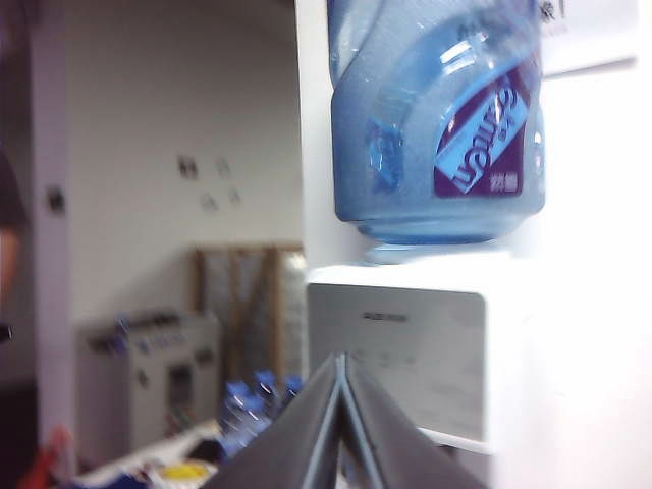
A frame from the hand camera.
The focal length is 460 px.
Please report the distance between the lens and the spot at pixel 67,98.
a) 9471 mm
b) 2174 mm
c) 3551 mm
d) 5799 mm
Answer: b) 2174 mm
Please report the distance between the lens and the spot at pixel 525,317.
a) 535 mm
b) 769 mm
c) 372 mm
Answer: a) 535 mm
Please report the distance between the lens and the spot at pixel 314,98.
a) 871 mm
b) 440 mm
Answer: a) 871 mm
